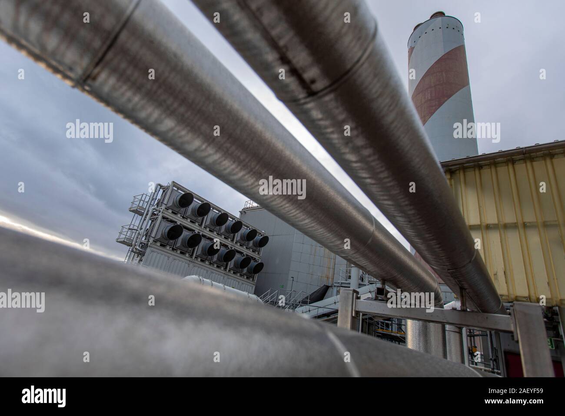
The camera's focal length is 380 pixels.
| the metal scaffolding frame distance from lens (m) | 3.90 |
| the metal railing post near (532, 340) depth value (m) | 3.72 |
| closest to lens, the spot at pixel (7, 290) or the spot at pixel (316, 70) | spot at pixel (7, 290) |
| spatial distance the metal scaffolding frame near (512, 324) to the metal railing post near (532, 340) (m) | 0.22 |
